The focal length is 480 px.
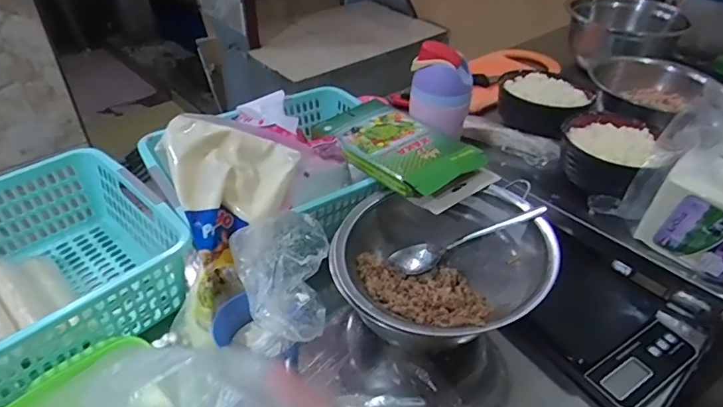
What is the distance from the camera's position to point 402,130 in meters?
0.602

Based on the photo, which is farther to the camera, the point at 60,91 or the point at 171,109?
the point at 171,109

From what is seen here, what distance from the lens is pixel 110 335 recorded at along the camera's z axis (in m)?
0.467

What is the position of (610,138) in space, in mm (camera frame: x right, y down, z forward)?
(324, -84, 630)

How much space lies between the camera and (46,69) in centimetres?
112.4

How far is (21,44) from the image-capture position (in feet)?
3.501

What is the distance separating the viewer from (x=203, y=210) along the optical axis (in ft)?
1.370

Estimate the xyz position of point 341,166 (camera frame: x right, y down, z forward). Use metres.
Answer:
(-0.025, -0.046, 0.592)

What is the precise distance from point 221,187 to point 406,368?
0.823ft

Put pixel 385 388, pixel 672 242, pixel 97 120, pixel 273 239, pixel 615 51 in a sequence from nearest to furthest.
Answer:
pixel 273 239 < pixel 385 388 < pixel 672 242 < pixel 615 51 < pixel 97 120

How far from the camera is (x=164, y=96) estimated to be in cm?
226.6

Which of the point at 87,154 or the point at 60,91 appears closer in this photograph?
the point at 87,154

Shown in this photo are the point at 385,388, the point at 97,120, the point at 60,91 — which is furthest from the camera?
the point at 97,120

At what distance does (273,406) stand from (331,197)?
320 millimetres

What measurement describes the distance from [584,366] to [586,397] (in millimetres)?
29

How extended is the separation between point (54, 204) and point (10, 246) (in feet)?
0.217

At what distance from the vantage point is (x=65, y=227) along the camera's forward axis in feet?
2.001

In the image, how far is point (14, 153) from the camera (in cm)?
116.8

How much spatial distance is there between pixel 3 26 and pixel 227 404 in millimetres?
1155

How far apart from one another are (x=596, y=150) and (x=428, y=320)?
318 mm

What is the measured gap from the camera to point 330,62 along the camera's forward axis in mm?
1576

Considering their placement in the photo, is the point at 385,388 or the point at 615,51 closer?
the point at 385,388

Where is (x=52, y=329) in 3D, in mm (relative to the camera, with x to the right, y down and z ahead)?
(-279, 113, 435)
